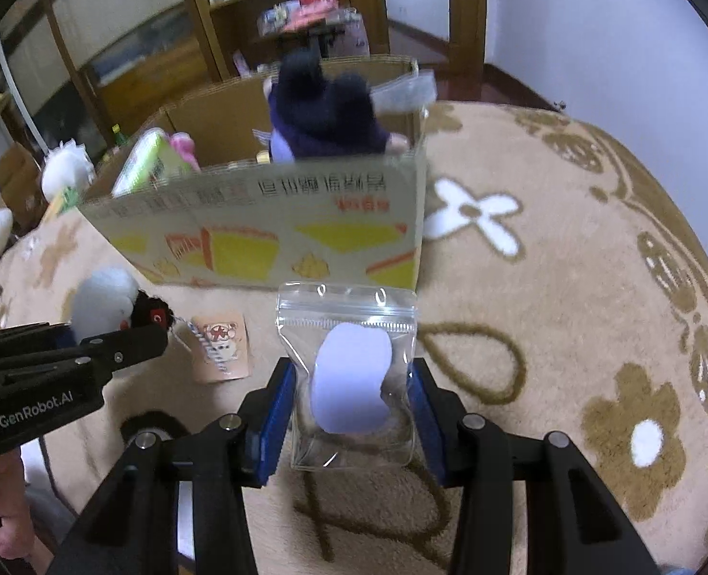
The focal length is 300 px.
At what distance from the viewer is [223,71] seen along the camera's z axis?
2.957 feet

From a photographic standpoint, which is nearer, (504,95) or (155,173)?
(155,173)

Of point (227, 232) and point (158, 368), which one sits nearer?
point (227, 232)

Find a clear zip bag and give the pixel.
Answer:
(347, 335)

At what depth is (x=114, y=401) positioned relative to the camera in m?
0.174

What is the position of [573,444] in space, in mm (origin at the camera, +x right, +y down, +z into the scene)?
(63, 45, 58)

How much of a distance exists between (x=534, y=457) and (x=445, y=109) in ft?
1.253

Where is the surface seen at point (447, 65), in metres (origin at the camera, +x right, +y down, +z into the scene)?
(0.622, -1.472, 1.486)

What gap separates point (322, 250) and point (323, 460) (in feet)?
0.352

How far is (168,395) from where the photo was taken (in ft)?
0.579

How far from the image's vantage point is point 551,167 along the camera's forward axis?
0.789 ft

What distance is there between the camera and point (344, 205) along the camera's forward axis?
129mm

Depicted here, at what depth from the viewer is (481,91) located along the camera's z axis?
4.565ft

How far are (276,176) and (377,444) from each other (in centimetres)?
12.3

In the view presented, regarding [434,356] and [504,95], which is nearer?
[434,356]

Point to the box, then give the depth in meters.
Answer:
(267,221), 0.144 meters

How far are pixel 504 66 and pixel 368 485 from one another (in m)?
2.145

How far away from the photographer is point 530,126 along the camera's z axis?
29.0 cm

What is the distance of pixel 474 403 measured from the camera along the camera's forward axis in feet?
0.480
